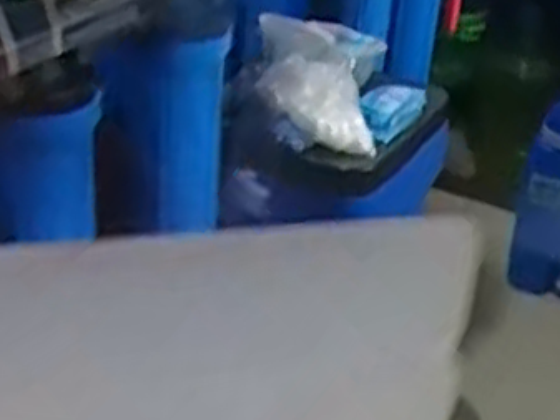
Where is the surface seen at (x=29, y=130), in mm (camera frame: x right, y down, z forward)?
(-239, -76, 1050)

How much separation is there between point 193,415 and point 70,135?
27.63 inches

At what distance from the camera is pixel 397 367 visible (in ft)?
1.357

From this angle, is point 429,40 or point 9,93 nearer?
point 9,93

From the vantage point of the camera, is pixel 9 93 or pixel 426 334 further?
pixel 9 93

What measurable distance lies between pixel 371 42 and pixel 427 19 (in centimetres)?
29.7

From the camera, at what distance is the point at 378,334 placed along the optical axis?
40.8 centimetres

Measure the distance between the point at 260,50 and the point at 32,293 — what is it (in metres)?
1.134

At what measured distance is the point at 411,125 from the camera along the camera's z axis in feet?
4.792

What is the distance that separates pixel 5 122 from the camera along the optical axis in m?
1.023

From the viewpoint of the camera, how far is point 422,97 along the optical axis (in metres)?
1.471

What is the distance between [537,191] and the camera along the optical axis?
234.3 cm

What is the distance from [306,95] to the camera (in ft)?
4.627

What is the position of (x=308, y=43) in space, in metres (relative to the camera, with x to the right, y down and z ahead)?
(0.041, -0.239, 1.541)

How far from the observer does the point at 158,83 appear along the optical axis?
1220mm

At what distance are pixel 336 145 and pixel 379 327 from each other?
0.947 m

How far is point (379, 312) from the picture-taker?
403 millimetres

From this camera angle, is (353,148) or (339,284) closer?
(339,284)

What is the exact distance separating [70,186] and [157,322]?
0.730m

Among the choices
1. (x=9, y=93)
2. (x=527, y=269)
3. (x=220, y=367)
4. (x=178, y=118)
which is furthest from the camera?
(x=527, y=269)

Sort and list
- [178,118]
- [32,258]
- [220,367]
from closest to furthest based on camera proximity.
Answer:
[32,258]
[220,367]
[178,118]

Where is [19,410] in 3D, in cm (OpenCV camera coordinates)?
(-9.6, 7.4, 40.3)

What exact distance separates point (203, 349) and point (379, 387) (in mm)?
71
